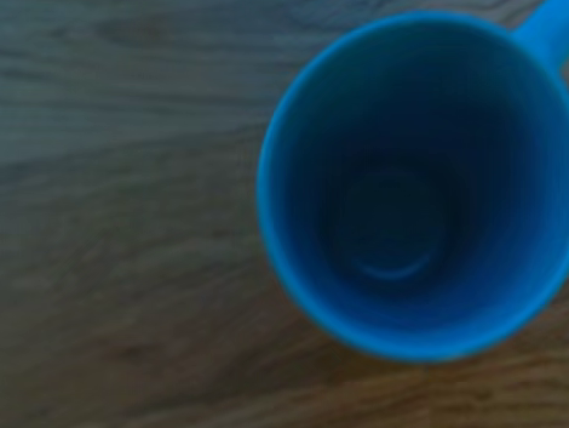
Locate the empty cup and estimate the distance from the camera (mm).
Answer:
(425,187), 277 mm

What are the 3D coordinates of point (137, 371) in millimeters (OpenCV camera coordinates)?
(-57, 61, 281)

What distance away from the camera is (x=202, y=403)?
27.9 centimetres

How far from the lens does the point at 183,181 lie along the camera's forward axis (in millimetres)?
289

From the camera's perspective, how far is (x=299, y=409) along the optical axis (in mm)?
277

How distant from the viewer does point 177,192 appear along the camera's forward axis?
0.289m

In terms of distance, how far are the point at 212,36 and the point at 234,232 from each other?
80 mm

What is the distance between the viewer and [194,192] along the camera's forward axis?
289 millimetres

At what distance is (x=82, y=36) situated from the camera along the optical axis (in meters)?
0.299

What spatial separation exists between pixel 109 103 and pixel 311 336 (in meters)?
0.124

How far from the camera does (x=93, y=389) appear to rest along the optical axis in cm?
28.1

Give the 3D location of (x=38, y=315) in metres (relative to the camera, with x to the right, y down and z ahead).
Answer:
(-0.096, 0.040, 0.286)

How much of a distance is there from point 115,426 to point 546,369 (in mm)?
165

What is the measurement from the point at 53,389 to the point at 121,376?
2.7 cm

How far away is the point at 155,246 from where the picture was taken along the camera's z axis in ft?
0.941
